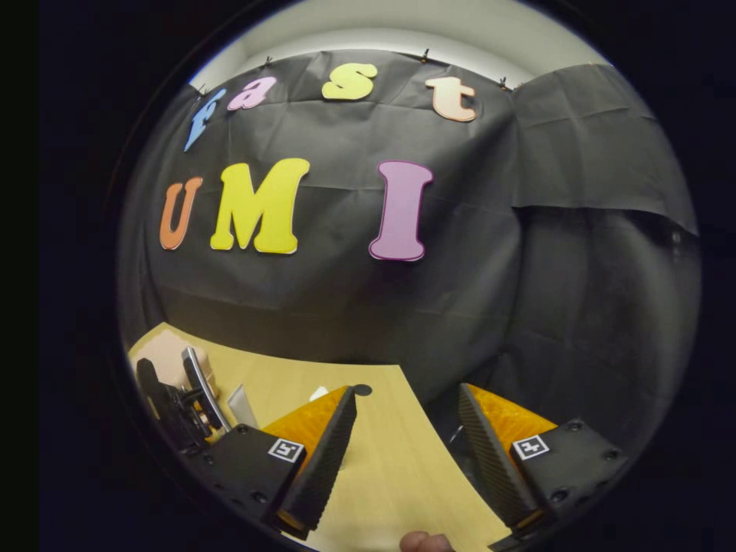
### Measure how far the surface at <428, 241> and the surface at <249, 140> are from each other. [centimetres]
73.9 cm

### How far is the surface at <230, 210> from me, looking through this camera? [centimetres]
70.8 cm

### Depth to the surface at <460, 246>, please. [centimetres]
77.1 cm

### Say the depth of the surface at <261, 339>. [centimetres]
76.2 cm

